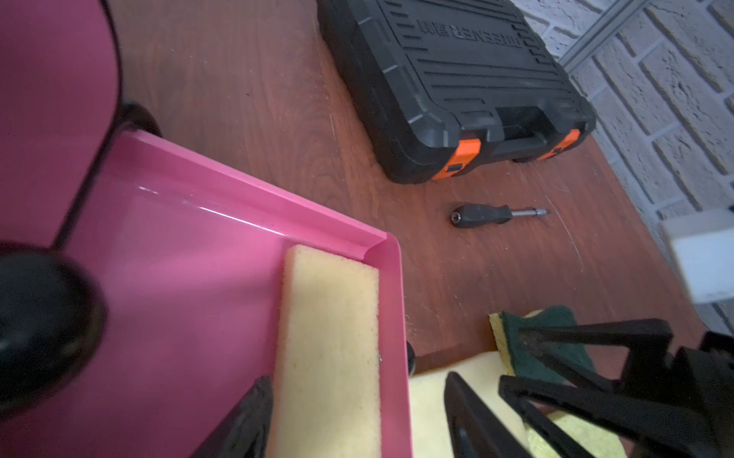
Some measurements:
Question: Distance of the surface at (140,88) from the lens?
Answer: About 0.239 m.

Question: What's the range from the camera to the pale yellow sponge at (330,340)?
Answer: 0.169 m.

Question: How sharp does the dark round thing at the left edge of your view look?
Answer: Blurry and out of focus.

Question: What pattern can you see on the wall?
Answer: The wall has a pattern of pale grey bricks.

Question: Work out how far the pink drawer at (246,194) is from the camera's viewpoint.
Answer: The depth is 0.164 m.

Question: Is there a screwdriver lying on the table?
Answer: Yes, a small dark-handled screwdriver is lying on the table.

